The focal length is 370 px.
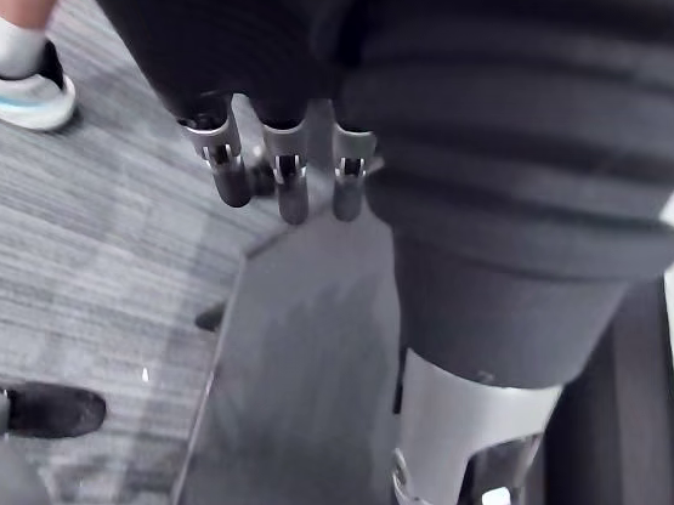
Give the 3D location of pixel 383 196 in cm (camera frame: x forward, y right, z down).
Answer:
(6.1, 0.8, -0.9)

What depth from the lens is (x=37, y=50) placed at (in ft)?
1.631

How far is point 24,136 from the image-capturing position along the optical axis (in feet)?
1.830

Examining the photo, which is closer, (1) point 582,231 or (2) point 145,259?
(1) point 582,231

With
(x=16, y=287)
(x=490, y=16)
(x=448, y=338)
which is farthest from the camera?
(x=16, y=287)

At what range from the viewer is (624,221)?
0.155 ft

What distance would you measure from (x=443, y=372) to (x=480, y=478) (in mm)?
29

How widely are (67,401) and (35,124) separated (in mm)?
386

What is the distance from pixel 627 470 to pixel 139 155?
27.73 inches

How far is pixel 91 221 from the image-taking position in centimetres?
57.7

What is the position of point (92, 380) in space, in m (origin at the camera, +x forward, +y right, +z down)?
(0.539, -0.342, 0.181)

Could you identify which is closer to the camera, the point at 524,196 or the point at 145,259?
the point at 524,196

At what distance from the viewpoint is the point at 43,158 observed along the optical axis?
563 mm

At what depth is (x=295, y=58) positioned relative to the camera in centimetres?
7.2

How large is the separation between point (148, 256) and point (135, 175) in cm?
13.4

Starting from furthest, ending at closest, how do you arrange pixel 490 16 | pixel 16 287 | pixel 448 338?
pixel 16 287 > pixel 448 338 > pixel 490 16

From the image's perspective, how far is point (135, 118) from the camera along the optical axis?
2.106 feet

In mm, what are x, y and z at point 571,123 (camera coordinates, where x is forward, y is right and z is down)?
(42, 28, -15)

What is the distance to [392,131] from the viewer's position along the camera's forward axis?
2.19 inches

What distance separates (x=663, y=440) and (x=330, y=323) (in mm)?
197

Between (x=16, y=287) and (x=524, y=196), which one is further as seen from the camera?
(x=16, y=287)

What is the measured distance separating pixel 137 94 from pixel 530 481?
74.8cm

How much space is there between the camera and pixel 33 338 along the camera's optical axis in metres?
0.515
